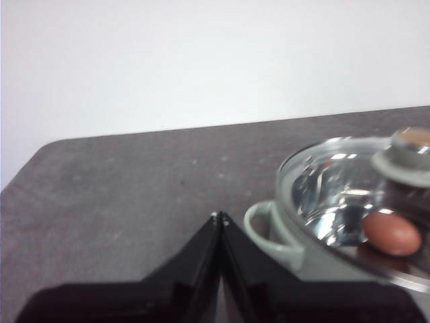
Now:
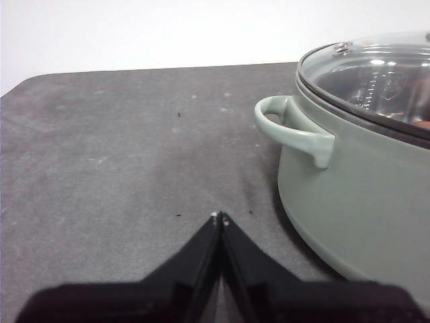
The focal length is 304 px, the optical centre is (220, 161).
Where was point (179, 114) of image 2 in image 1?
[182, 182]
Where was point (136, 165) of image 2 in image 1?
[147, 239]
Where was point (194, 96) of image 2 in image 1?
[195, 161]
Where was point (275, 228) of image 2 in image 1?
hidden
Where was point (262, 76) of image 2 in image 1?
[255, 137]
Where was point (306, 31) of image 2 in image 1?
[292, 93]
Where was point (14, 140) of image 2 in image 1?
[39, 216]
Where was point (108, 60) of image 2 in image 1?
[117, 126]
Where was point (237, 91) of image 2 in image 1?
[233, 154]
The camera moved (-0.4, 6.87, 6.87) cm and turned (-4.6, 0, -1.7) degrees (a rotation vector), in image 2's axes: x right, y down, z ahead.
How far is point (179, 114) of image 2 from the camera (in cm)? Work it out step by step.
Match in image 1: (182, 182)
Lens distortion: small
Without the rotation = (182, 182) rotated by (4.6, 0, 1.7) degrees = (182, 156)
Disparity in y = 156 - 114 = 42 px
Pixels from centre = 156 - 161 = -5 px
Depth = (focal length * move down - pixels from centre * move ahead) / disparity = (304 * 6.87 - (-5) * 6.87) / 42 = (2088.48 - (-34.35)) / 42 = 2122.83 / 42 = 50.5 cm
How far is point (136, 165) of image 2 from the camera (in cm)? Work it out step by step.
Match in image 1: (147, 239)
Lens distortion: small
Without the rotation = (147, 239) rotated by (4.6, 0, 1.7) degrees = (146, 211)
Disparity in y = 211 - 165 = 46 px
Pixels from centre = 211 - 161 = 50 px
Depth = (focal length * move down - pixels from centre * move ahead) / disparity = (304 * 6.87 - 50 * 6.87) / 46 = (2088.48 - 343.5) / 46 = 1744.98 / 46 = 37.9 cm
